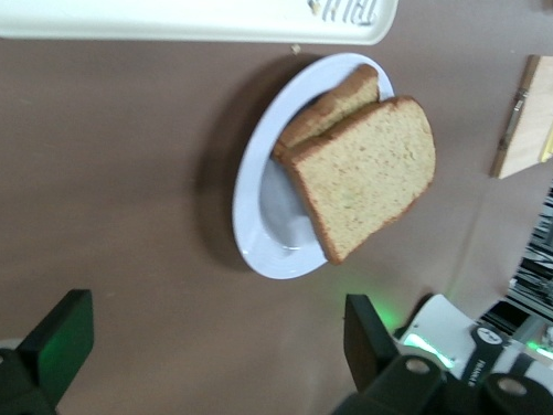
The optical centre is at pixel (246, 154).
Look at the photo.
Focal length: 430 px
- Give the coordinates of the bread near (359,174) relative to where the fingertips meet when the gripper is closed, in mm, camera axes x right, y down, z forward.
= (107, -45, 203)
